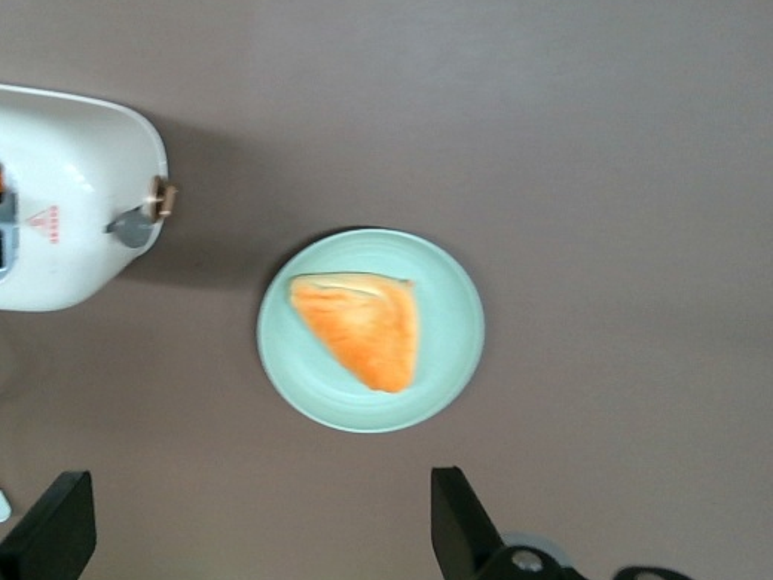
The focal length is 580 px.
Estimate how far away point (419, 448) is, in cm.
57.7
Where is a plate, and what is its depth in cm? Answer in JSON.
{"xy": [454, 330], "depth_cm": 52.7}
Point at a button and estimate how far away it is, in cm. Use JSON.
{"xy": [131, 225], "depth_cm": 36.3}
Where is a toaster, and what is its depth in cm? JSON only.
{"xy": [45, 192], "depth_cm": 34.1}
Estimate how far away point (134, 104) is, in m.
0.484
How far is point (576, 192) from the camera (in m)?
0.496
